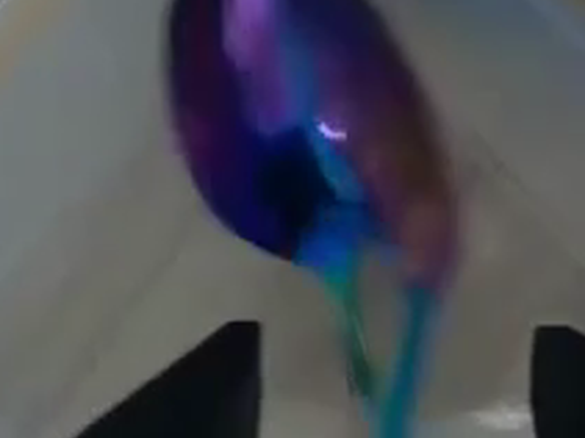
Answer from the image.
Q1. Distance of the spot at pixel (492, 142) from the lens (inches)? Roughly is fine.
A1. 7in

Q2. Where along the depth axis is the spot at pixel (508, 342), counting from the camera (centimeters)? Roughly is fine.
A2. 19cm

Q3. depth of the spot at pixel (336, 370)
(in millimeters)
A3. 194mm

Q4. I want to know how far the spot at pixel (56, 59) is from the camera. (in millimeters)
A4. 198mm

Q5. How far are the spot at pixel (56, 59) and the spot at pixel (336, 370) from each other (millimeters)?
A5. 91mm

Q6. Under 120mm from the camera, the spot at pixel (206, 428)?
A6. Yes

